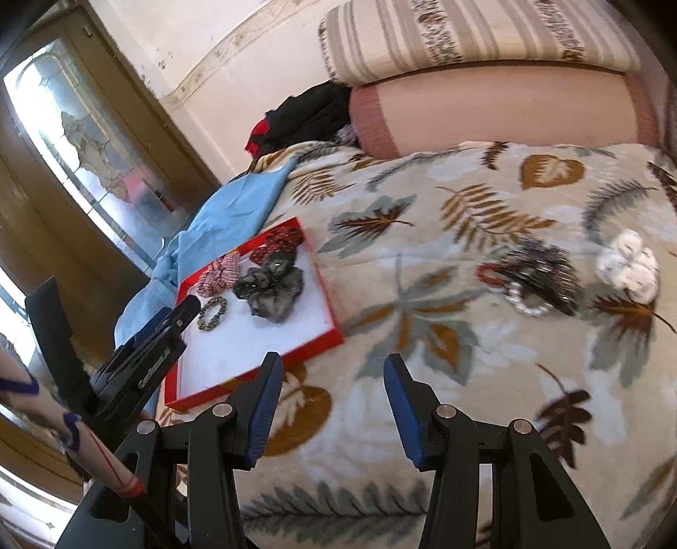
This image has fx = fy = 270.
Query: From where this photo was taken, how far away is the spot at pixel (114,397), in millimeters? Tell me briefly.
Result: Along the camera's viewing axis, the spot at pixel (114,397) is 97 mm out.
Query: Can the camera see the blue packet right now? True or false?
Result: false
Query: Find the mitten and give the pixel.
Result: I can't spot any mitten.
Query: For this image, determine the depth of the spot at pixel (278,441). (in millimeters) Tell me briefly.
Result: Along the camera's viewing axis, the spot at pixel (278,441) is 223 mm out.
